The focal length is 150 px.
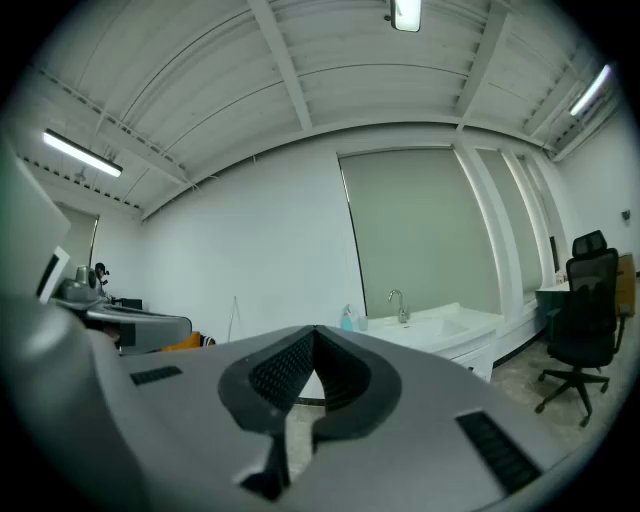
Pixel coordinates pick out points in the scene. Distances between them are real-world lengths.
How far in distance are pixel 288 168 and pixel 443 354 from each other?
74.84 inches

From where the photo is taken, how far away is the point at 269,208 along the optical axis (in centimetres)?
140.5

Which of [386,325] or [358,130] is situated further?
[358,130]

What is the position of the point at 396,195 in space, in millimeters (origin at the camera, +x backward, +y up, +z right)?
(-1332, 575, 747)

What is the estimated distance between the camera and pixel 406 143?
4.348 feet

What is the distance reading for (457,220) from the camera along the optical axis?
1.172 metres

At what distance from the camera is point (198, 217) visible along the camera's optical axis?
1641 mm

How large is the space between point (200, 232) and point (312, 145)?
1.677 meters

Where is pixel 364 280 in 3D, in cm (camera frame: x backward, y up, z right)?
(-128.5, -22.9, 39.1)

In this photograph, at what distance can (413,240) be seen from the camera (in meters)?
1.243

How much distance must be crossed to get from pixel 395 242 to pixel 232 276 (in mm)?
1583

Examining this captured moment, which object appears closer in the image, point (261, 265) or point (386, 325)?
point (386, 325)

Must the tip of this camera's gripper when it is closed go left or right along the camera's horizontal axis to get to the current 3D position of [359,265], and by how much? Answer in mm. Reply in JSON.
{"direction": "right", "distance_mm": 326}

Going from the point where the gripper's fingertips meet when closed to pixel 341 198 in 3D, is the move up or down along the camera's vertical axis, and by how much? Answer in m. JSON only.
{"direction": "up", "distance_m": 0.543}

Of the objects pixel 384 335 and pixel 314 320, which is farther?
pixel 314 320

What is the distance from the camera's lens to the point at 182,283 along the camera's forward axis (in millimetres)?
1536

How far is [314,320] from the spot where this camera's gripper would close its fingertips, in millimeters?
1148

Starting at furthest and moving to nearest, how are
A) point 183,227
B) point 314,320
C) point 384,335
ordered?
point 183,227
point 314,320
point 384,335

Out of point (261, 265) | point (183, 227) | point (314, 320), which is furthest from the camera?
point (183, 227)

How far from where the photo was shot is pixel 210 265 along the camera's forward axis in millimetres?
1463

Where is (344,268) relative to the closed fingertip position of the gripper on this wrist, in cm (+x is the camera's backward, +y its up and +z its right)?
(-106.3, -5.8, 20.0)

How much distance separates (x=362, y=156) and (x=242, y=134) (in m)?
1.340

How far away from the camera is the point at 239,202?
4.947ft

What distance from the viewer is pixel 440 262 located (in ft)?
3.813

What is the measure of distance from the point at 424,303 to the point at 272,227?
1537 millimetres

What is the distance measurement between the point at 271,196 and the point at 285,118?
831 mm

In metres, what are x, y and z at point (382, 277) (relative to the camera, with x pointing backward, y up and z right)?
(-1.257, -0.202, 0.546)
